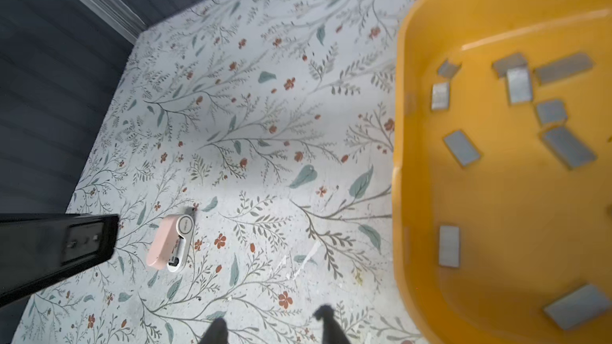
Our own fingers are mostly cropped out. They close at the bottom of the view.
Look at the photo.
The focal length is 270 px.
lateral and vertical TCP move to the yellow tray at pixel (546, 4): 20 cm to the right, 11 cm up
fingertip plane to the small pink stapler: 18 cm
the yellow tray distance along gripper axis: 16 cm
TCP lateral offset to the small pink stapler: 12 cm to the left
